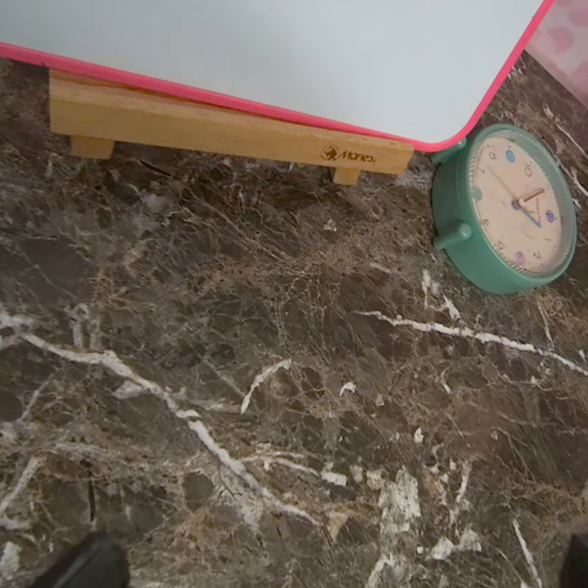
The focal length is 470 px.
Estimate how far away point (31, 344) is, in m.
0.219
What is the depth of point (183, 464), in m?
0.239
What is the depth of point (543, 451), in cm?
36.4
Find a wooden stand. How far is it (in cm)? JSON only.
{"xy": [102, 113], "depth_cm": 20.2}
